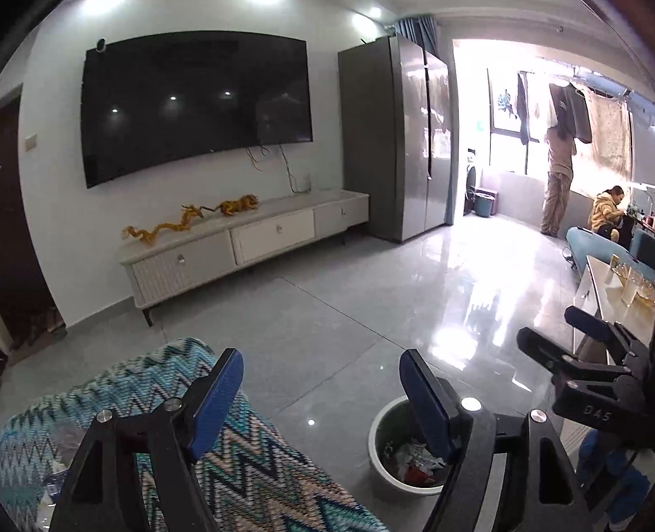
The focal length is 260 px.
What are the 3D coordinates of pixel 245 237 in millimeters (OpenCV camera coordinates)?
(-479, -170, 1457)

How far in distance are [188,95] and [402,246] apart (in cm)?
189.1

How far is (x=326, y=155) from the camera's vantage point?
6.615 feet

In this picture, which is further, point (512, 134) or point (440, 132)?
point (512, 134)

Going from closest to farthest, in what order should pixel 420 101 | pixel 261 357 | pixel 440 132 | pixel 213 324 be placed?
pixel 261 357 < pixel 213 324 < pixel 420 101 < pixel 440 132

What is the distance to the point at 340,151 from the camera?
6.910 feet

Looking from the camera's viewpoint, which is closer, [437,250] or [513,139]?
[437,250]

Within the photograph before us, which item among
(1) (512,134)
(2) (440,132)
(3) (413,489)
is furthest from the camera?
(1) (512,134)

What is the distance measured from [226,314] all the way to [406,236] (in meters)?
1.499

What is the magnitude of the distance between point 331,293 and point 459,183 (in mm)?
2019

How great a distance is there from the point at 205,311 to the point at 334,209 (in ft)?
3.711

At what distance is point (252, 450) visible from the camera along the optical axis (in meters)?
0.233

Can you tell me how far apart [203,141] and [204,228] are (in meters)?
0.542

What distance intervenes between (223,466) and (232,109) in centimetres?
170.7

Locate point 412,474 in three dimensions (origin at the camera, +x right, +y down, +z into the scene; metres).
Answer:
(0.202, 0.471, 0.421)

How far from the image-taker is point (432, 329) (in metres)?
1.118

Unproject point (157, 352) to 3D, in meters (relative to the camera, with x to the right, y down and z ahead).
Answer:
(-0.299, 0.146, 0.364)

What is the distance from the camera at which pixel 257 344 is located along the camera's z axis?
1060 millimetres

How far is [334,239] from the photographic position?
218.7cm

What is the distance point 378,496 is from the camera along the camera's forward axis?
1.561 feet

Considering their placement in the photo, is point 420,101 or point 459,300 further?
point 420,101

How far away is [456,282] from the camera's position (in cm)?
149.3

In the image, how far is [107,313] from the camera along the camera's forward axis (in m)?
1.167
